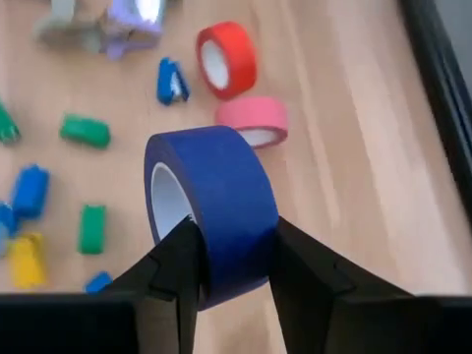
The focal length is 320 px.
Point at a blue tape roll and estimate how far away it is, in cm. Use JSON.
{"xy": [206, 180], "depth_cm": 9.3}
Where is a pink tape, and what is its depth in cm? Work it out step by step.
Position in the image: (254, 114)
Edge pixels: (215, 122), (287, 122)
Size in the image = 287 − 215 = 72 px
Real size ≈ 5.6 cm
Distance = focal length × real size / size in the image = 320 × 5.6 / 72 = 24.9 cm
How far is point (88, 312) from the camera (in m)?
0.034
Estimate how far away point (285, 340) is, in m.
0.085
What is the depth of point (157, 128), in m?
0.286
